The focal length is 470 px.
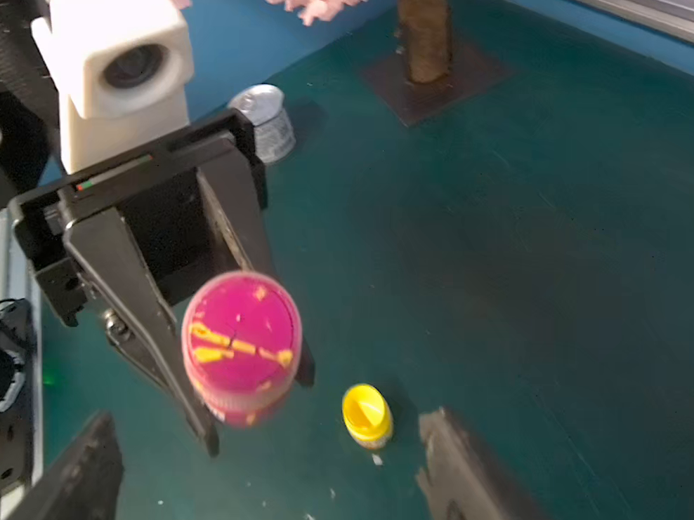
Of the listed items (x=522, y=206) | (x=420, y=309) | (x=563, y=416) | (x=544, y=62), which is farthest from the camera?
(x=544, y=62)

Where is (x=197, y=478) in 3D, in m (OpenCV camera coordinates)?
(-0.124, 0.161, 0.396)

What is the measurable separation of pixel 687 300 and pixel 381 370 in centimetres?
23.0

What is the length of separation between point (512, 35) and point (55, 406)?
672 millimetres

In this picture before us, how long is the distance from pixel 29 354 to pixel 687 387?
0.569 metres

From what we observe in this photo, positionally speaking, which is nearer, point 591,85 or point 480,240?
point 480,240

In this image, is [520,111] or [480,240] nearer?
[480,240]

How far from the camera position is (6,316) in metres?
0.512

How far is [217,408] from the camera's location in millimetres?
123

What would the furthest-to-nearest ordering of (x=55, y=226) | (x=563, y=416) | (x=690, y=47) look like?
1. (x=690, y=47)
2. (x=563, y=416)
3. (x=55, y=226)

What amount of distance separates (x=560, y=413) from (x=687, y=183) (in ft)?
0.768

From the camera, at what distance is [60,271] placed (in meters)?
0.164

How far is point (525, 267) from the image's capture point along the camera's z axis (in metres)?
0.447

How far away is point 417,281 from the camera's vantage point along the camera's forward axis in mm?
458

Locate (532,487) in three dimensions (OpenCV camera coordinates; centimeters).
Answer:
(11.4, 13.3, 36.2)

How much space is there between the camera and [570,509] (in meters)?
0.353

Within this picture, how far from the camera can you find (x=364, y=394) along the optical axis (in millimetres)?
377

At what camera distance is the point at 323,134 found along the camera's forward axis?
0.595 m

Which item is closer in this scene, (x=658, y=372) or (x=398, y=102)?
(x=658, y=372)

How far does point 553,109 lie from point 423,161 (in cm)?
14.6

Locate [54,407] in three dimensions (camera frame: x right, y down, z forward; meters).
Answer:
(-0.289, 0.135, 0.450)

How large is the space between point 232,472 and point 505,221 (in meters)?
0.316

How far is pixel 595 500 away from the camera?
355mm
